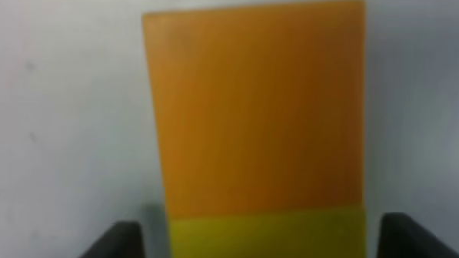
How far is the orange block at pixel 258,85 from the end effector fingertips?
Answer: 4.4 centimetres.
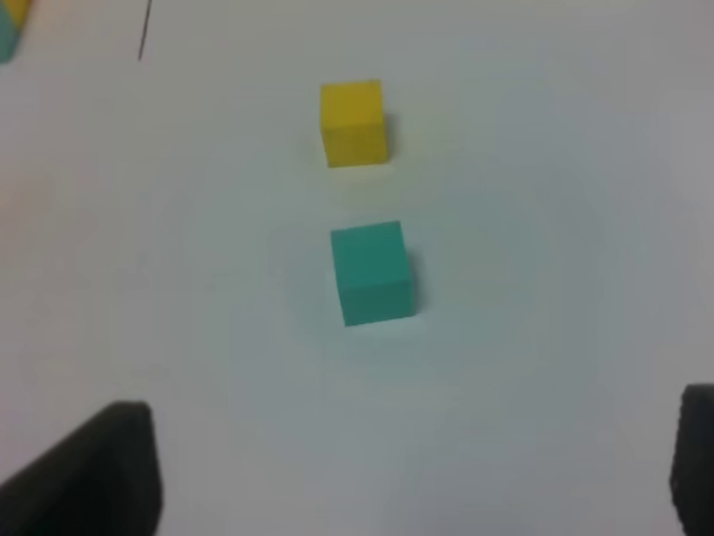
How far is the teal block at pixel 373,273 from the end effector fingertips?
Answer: 26.3 centimetres.
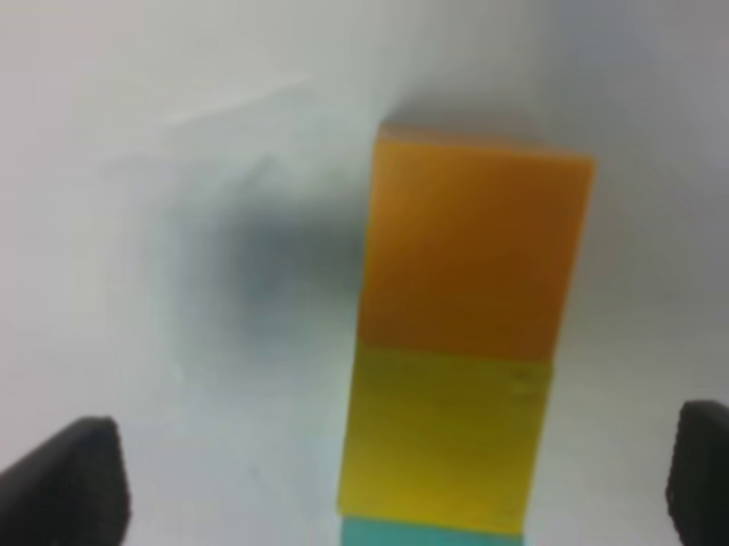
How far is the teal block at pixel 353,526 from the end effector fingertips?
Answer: 3.2 centimetres.
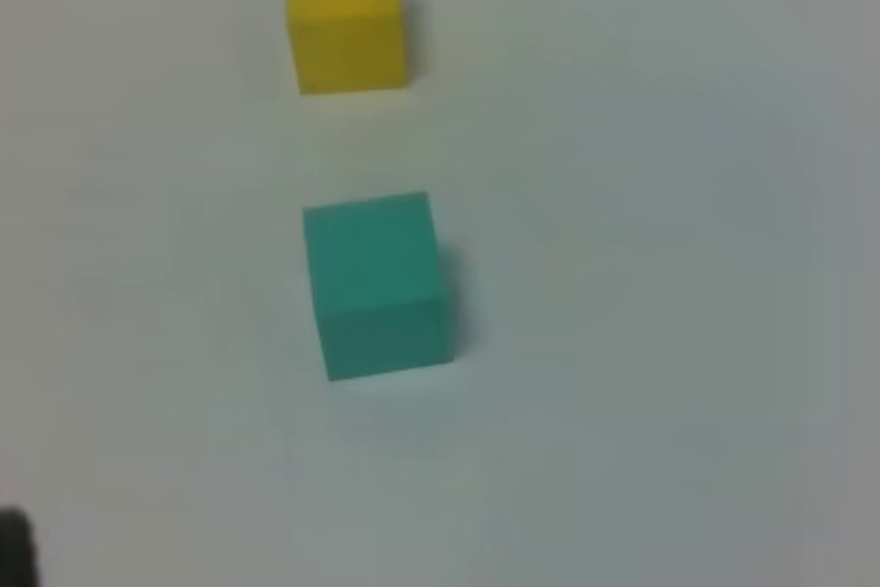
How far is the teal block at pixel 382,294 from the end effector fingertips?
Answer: 26.2 centimetres.
